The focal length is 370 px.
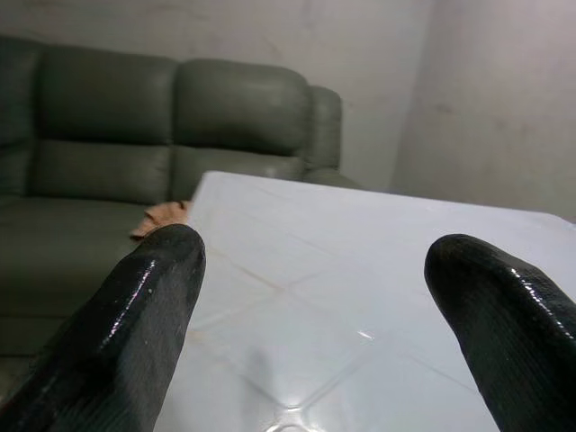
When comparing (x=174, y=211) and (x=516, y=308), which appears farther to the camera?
(x=174, y=211)

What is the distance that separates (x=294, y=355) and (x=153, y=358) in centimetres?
25.7

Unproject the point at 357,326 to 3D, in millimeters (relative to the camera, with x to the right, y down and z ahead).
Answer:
(64, 107, 352)

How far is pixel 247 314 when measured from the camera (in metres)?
0.347

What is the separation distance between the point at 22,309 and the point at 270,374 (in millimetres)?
914

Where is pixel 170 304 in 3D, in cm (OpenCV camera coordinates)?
(-2.5, 1.9, 7.6)

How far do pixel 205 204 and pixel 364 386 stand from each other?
40.1 centimetres

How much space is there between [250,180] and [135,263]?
76.7 cm

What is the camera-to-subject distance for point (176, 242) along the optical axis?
0.086 meters

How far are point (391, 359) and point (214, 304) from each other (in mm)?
170

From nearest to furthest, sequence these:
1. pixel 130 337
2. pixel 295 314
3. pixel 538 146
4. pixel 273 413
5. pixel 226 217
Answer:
pixel 130 337 < pixel 273 413 < pixel 295 314 < pixel 226 217 < pixel 538 146

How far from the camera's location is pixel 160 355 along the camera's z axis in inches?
2.82

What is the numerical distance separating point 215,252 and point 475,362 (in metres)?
0.389

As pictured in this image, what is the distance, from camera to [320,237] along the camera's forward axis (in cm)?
53.5

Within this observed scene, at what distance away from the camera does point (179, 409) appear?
24.6cm

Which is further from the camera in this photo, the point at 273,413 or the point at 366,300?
the point at 366,300

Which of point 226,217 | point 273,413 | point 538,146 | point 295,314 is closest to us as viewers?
point 273,413

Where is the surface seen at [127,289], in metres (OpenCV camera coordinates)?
(-0.030, 0.013, 0.065)

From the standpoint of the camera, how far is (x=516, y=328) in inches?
2.63

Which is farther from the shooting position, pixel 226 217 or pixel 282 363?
pixel 226 217

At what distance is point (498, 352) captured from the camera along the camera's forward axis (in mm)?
72

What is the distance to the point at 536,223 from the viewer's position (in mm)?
806

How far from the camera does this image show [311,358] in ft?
1.002
